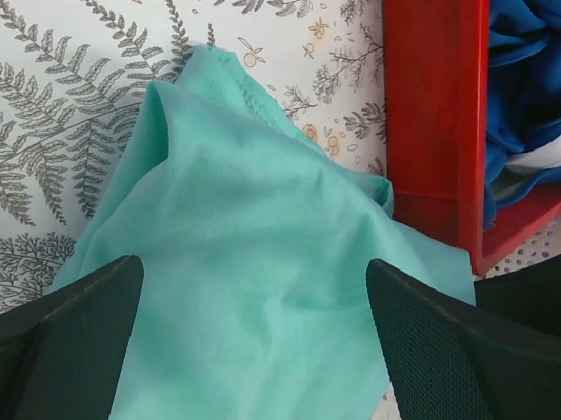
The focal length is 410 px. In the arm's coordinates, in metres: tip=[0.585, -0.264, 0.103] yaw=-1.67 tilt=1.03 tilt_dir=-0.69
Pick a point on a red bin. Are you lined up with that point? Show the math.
Red bin: pixel (421, 85)
Where the gripper would land, going straight down: (184, 249)
Gap right in the image ≈ 0.189 m
Gap up in the image ≈ 0.097 m
Image right, in the arm's axes = (cos(yaw), sin(yaw)) = (cos(-1.67), sin(-1.67)) = (-0.099, -0.995)
Image up, in the arm's axes = (-sin(yaw), cos(yaw)) = (0.995, -0.099)
Move = gap right * image right + gap up * image up = 0.189 * (-0.099, -0.995) + 0.097 * (0.995, -0.099) = (0.078, -0.198) m
Goal = tip + move = (0.585, -0.264) + (0.078, -0.198) = (0.663, -0.462) m
Length of the move = sqrt(0.078^2 + (-0.198)^2) = 0.213 m
Lined up (within 0.02 m)? 0.213 >= 0.02, so no
